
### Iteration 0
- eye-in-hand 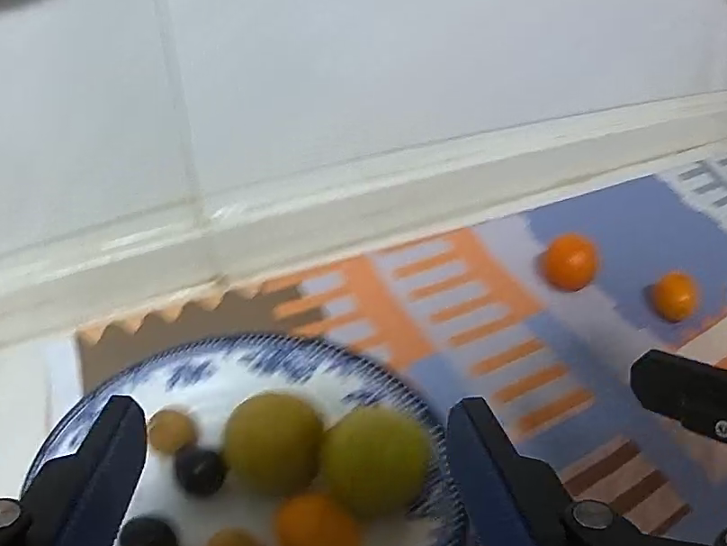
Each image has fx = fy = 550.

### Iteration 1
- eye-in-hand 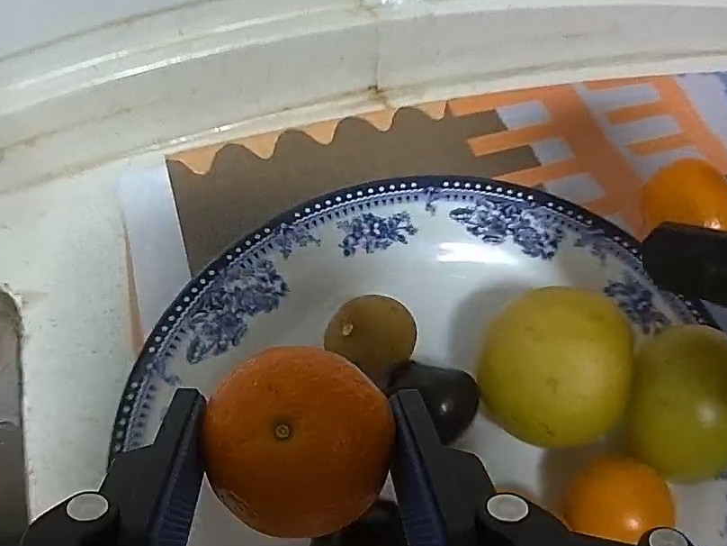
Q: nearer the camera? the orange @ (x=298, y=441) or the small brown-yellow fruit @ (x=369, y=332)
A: The orange.
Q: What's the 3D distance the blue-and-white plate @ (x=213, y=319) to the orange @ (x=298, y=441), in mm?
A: Roughly 92 mm.

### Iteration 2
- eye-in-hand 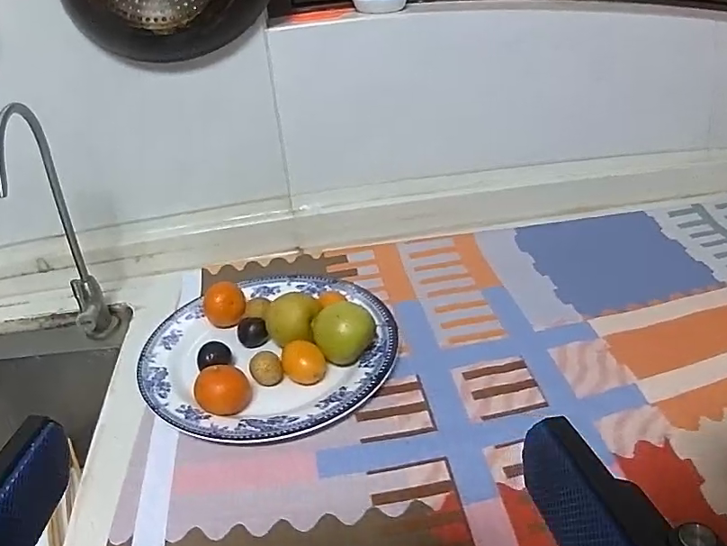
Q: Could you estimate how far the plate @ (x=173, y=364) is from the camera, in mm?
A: Roughly 459 mm.
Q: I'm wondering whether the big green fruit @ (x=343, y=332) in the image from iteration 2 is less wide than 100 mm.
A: Yes.
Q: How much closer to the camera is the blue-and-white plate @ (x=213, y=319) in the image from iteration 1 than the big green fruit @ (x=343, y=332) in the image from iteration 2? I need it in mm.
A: 236 mm.
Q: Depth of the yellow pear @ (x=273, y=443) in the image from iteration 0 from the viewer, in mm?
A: Roughly 229 mm.
